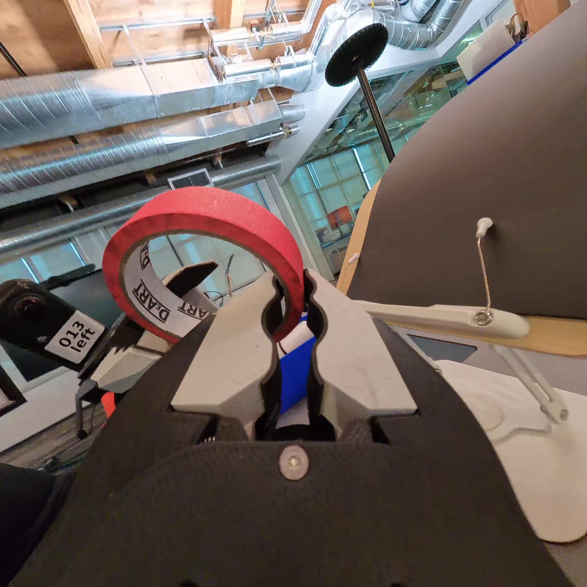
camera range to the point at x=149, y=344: 15.9 cm.
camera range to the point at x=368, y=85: 156.3 cm.
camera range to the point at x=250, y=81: 267.9 cm.
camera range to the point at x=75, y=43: 219.5 cm.
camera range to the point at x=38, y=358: 308.3 cm.
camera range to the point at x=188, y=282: 18.8 cm.
